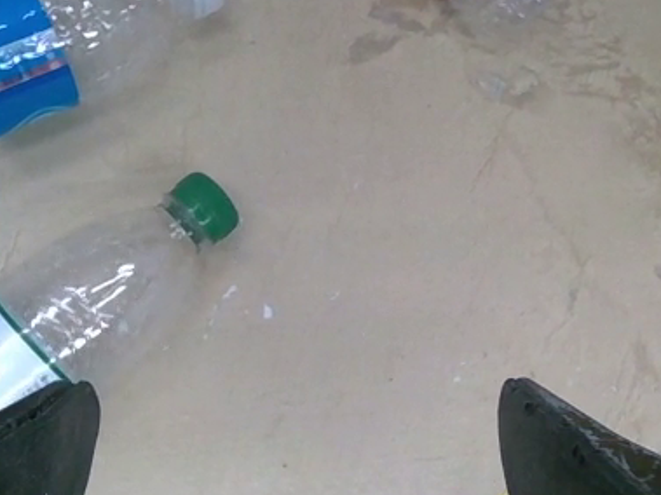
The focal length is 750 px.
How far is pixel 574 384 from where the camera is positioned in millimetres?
444

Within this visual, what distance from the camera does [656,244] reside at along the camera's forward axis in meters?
0.47

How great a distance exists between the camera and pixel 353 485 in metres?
0.39

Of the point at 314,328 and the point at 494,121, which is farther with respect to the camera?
the point at 494,121

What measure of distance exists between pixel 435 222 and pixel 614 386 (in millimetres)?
156

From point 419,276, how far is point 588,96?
16.0 centimetres

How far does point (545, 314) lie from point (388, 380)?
0.351ft

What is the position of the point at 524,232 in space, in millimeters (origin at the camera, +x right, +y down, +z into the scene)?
(112, -8, 437)

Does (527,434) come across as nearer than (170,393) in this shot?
Yes

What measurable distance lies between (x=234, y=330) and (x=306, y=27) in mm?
162

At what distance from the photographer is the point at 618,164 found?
46.4 cm

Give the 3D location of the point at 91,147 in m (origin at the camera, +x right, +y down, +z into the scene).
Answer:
(-0.112, -0.047, 0.355)

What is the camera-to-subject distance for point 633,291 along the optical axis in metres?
0.46

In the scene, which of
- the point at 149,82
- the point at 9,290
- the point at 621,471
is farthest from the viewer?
the point at 149,82

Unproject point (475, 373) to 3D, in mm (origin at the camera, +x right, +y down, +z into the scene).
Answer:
(81, 71, 420)

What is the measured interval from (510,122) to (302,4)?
13.7 cm

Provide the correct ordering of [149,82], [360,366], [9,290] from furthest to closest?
[360,366] > [149,82] > [9,290]

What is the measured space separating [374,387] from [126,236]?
0.15 m

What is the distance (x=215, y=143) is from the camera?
37.6 cm

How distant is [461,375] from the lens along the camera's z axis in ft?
1.37

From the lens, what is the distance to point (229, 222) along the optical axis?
1.121 feet

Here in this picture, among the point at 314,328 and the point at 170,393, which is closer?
the point at 170,393

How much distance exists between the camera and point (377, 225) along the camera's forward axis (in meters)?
0.41
